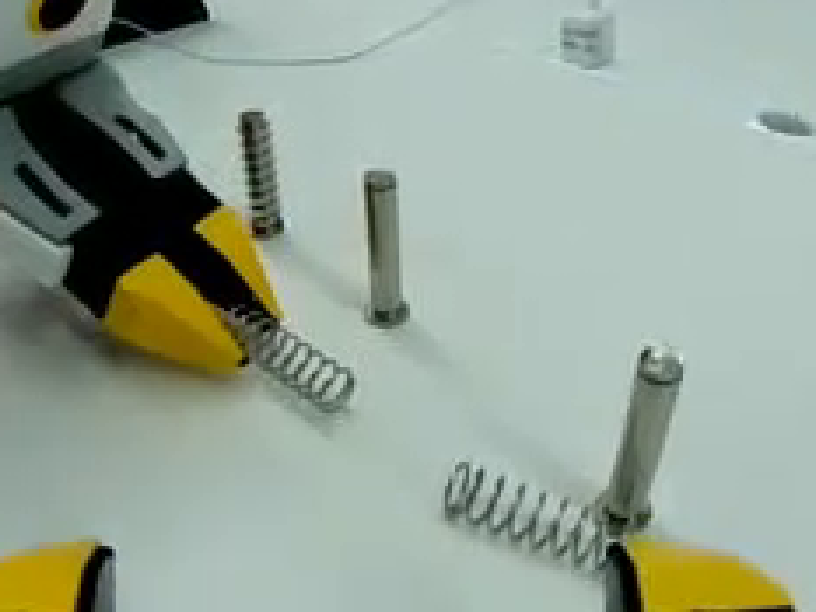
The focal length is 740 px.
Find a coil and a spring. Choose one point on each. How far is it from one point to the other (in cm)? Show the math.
Coil: pixel (264, 204), depth ≈ 33.2 cm
Spring: pixel (281, 354), depth ≈ 24.3 cm
Gap in the image plane ≈ 5.3 cm
Depth gap = 33.2 - 24.3 = 8.9 cm
Distance = sqrt(gap in the image plane^2 + depth gap^2) = sqrt(5.3^2 + 8.9^2) = 10.4 cm
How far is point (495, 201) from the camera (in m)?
0.356
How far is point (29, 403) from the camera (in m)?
0.237
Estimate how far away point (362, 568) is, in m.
0.178
